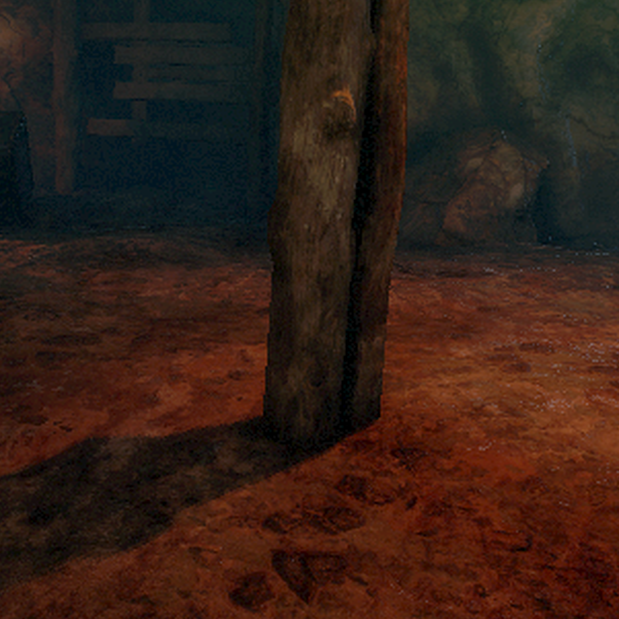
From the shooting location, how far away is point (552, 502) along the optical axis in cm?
250

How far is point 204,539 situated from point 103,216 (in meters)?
5.91

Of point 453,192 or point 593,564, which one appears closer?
point 593,564

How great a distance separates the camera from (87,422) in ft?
9.71

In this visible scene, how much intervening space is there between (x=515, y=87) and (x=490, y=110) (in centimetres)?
46

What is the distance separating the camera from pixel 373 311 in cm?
289

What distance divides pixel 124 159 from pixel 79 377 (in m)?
7.87

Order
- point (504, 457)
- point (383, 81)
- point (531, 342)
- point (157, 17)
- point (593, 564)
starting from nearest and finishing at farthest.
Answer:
point (593, 564), point (383, 81), point (504, 457), point (531, 342), point (157, 17)

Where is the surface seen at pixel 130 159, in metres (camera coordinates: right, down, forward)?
(-2.95, -2.52, 10.57)

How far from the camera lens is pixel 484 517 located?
2.41 meters

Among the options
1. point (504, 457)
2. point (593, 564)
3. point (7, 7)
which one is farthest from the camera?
point (7, 7)

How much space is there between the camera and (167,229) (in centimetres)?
692

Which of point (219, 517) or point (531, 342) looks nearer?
point (219, 517)

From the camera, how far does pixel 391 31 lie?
256 centimetres

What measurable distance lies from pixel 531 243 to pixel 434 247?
3.61 feet

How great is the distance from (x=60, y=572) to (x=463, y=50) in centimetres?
870

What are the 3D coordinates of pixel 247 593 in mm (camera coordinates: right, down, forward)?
(-175, 783, 1989)

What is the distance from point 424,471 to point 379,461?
188 millimetres

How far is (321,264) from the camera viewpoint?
8.68 ft

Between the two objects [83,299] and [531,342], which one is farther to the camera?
[83,299]

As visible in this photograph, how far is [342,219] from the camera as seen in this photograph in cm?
265

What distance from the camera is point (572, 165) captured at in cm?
862

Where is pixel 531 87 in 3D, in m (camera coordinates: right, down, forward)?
(3.07, -3.11, 8.79)
